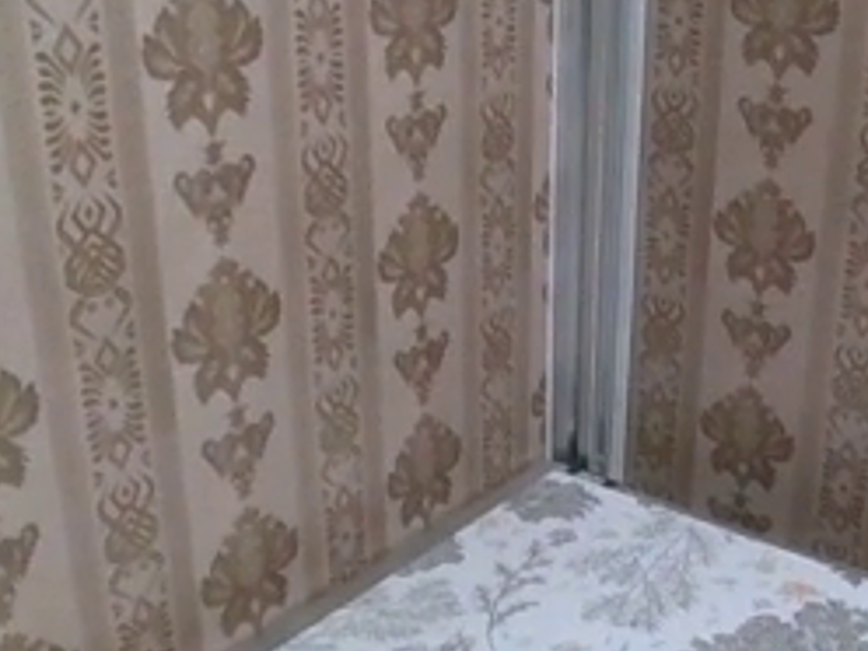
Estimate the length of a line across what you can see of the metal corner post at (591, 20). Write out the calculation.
Real size ~ 5.3 cm
Opposite edges: (557, 20), (645, 22)
Size in the image = sqrt((645 - 557)**2 + (22 - 20)**2) = 88 px
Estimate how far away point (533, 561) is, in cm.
78.1
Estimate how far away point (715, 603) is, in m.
0.750
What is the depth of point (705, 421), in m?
0.903
